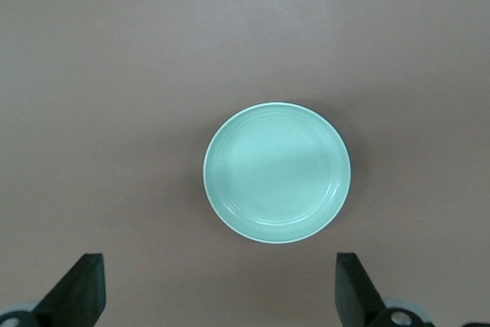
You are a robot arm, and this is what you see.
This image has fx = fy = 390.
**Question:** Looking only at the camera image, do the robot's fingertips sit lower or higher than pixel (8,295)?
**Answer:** Higher.

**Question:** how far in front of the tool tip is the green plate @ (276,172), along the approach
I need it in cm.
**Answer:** 38.1 cm.

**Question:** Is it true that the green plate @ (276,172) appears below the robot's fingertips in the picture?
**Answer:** No.

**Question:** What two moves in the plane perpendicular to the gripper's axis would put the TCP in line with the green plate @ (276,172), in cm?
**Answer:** 5.3 cm to the right / 5.3 cm down.

